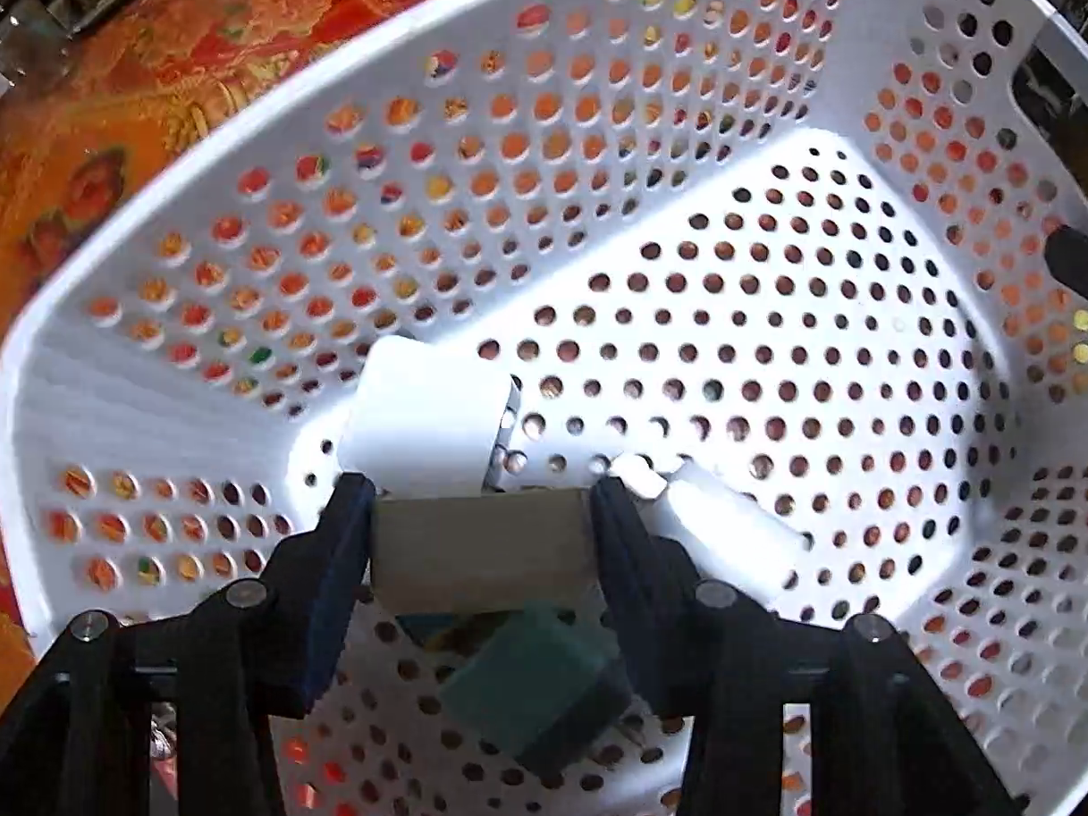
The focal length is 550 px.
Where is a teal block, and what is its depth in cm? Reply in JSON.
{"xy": [541, 688], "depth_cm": 14.4}
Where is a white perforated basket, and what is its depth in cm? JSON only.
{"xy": [586, 9], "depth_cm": 10.8}
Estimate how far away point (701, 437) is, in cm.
18.0
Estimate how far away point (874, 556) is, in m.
0.151
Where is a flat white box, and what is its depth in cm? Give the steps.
Pixel: (427, 416)
Edge pixels: (354, 396), (495, 448)
Size in the image = √((495 − 354)² + (448 − 396)²) = 150 px
True size ≈ 4.9 cm
Depth = focal length × true size ÷ size in the image = 550 × 4.9 ÷ 150 = 18.0 cm
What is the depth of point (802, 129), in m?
0.198
